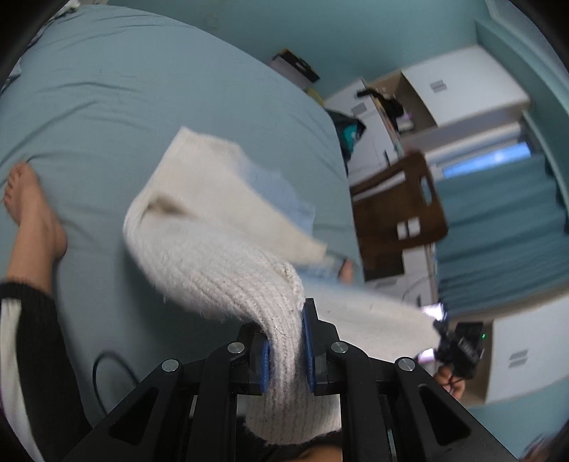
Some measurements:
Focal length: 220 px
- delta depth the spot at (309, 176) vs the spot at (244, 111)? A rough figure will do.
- Something like 18 cm.
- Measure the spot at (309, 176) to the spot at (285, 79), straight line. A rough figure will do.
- It's about 62 cm.
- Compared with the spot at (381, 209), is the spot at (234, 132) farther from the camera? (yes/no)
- No
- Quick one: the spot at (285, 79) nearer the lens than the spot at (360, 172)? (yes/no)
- Yes
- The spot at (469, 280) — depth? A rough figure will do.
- Roughly 142 cm.
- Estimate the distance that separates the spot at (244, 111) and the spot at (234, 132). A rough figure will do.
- Close to 12 cm.
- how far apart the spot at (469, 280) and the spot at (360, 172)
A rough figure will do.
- Estimated: 139 cm.
